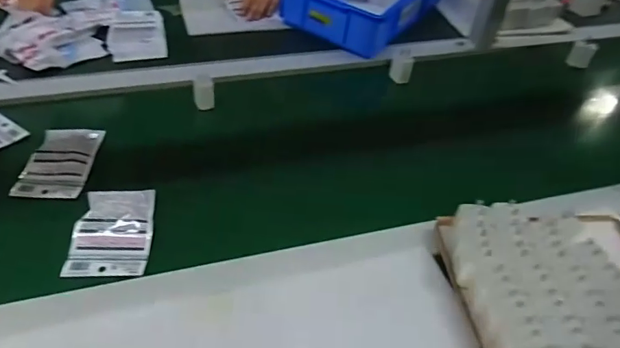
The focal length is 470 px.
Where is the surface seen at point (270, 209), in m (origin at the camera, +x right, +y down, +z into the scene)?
(-0.075, 0.067, 0.881)

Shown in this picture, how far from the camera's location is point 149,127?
129.6 cm

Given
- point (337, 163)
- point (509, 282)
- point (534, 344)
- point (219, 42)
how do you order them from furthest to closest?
point (219, 42), point (337, 163), point (509, 282), point (534, 344)

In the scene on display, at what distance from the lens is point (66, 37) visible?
850 millimetres

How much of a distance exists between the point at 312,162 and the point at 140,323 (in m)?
0.468

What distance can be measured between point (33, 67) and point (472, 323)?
78.6 cm

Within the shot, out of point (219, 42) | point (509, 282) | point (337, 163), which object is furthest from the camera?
point (219, 42)

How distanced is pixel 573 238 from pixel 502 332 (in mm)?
156

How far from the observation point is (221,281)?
0.522 metres

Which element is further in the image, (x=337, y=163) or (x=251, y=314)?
(x=337, y=163)

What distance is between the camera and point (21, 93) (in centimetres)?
77.3

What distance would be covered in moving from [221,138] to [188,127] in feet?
0.215

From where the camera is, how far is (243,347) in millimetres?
489

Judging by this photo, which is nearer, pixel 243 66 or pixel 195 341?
pixel 195 341

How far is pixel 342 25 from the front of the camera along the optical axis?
917mm

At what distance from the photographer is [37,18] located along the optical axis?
0.875 meters

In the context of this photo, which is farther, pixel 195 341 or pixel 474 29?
pixel 474 29

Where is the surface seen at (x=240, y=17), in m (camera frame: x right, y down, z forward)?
(-0.153, -0.344, 1.007)

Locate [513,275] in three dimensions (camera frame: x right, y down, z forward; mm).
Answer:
(212, 105, 519)

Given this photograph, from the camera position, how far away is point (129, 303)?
0.494 m

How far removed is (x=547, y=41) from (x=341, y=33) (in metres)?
0.467

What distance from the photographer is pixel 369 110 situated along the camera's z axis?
85.7cm

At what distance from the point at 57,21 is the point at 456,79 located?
0.899 m
